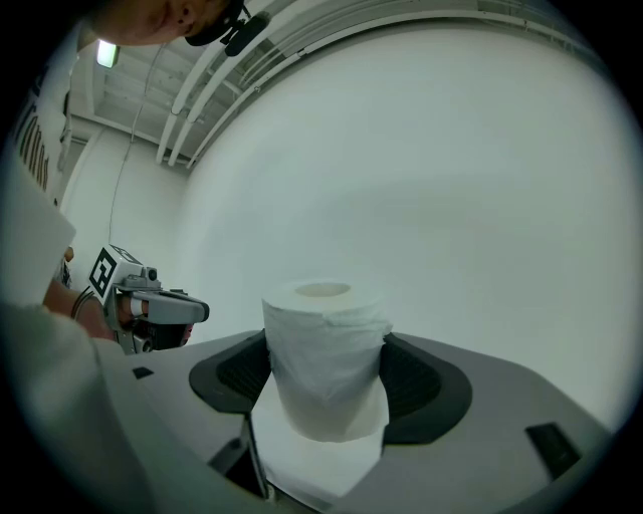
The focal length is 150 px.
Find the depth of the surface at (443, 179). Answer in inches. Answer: 8.4 inches
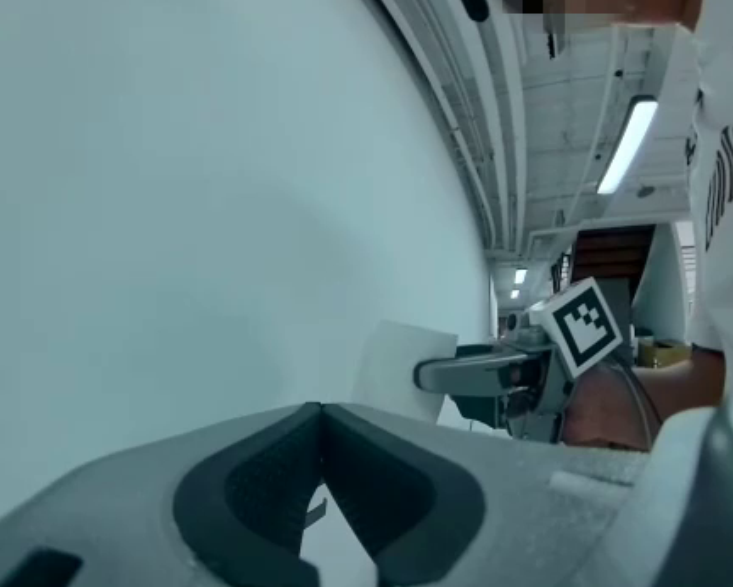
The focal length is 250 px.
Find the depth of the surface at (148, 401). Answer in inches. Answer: 6.8 inches
